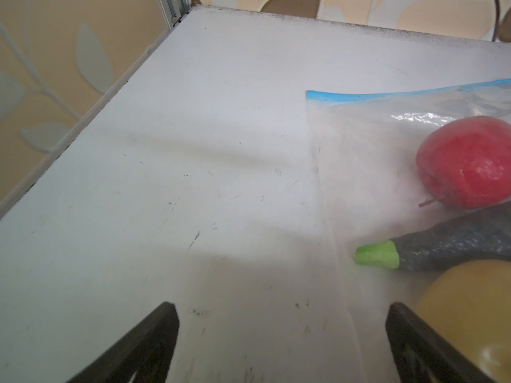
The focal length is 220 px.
Question: Is the gripper currently to the right of the yellow potato at (507, 300), so that it must move left?
Answer: no

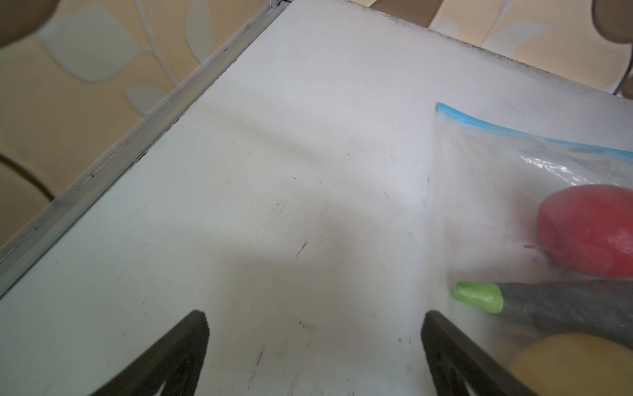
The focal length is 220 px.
Question: Is the gripper currently to the right of the yellow potato at (574, 365), so that it must move left?
Answer: no

